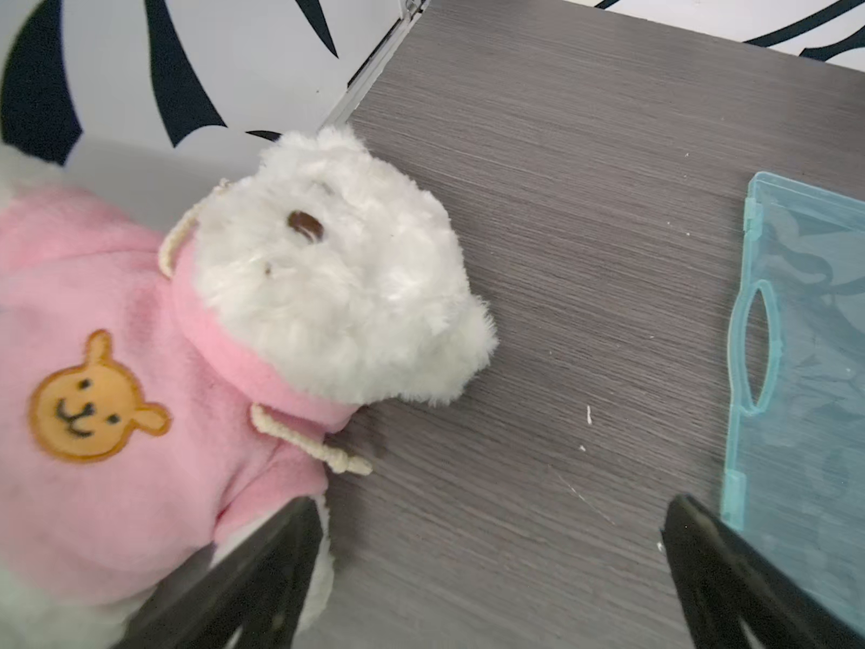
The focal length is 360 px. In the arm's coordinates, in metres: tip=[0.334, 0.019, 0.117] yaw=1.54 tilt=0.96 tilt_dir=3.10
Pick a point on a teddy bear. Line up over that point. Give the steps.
Teddy bear: pixel (164, 366)
Going straight down, the gripper lands at: (477, 520)
Error right in the image: about -0.110 m
Error up in the image: about 0.045 m
Image right, in the arm's axes = (cos(yaw), sin(yaw)) = (cos(1.54), sin(1.54)) = (0.031, 1.000)
Image up, in the arm's axes = (-sin(yaw), cos(yaw)) = (-1.000, 0.031)
Move = error right * image right + error up * image up = -0.110 * (0.031, 1.000) + 0.045 * (-1.000, 0.031) = (-0.048, -0.109) m
New position = tip + move = (0.334, 0.019) + (-0.048, -0.109) = (0.286, -0.090) m
Distance to move = sqrt((-0.048)^2 + (-0.109)^2) = 0.119 m
Lined up before moving (within 0.02 m)? 0.119 >= 0.02, so no
